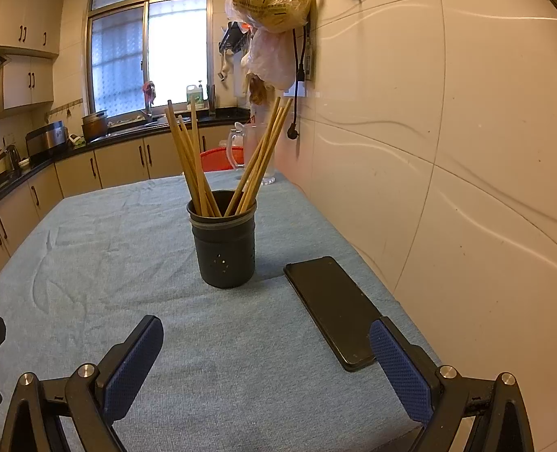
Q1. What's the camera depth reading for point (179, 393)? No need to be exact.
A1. ~0.17 meters

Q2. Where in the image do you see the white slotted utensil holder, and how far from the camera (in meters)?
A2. no white slotted utensil holder in this image

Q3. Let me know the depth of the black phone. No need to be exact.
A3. ~0.26 meters

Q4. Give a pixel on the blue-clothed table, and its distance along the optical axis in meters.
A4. (108, 257), 0.34 meters

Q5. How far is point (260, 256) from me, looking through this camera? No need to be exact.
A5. ~0.36 meters

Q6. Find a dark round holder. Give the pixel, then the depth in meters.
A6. (224, 243), 0.27 meters

